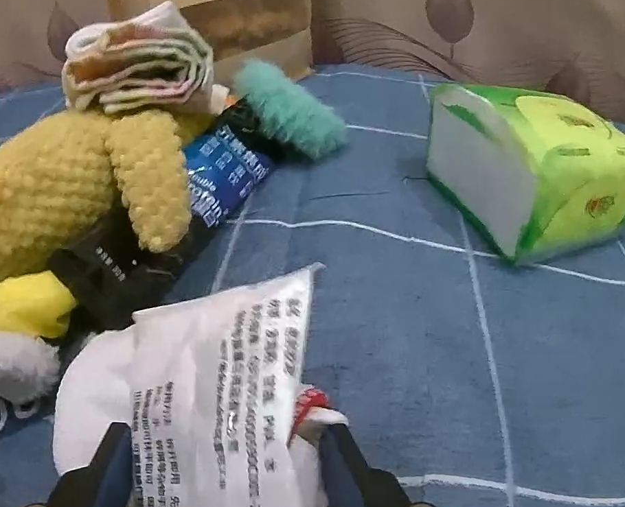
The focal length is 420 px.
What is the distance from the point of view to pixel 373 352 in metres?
0.162

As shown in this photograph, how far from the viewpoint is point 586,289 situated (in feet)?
0.650

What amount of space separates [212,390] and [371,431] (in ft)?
0.226

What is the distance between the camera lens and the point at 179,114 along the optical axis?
199 mm

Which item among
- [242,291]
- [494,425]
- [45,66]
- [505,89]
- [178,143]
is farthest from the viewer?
[45,66]

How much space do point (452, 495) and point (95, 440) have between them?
0.382 ft

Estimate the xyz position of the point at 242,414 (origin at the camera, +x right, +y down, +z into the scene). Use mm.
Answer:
(-15, 35, 87)

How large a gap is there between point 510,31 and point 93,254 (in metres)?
0.450

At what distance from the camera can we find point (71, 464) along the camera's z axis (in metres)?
0.097

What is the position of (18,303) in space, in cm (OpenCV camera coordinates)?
(-10.4, 1.5, 12.4)

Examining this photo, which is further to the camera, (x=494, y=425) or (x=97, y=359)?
(x=494, y=425)

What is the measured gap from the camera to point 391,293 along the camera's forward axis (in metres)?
0.186

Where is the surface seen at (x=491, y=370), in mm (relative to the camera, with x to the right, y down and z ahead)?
(75, 44, 158)

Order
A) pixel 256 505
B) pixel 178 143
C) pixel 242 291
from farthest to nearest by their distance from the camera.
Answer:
pixel 178 143 > pixel 242 291 > pixel 256 505

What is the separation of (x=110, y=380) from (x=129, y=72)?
0.451ft

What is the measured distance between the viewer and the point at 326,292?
18.5cm

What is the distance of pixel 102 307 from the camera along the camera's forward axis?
0.151 m

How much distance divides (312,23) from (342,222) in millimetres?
294

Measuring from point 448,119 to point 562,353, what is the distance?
13.2 centimetres

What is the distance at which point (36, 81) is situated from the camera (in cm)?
45.4

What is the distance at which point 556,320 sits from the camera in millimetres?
181

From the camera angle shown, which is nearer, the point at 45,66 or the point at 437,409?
the point at 437,409

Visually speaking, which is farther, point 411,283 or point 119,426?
point 411,283
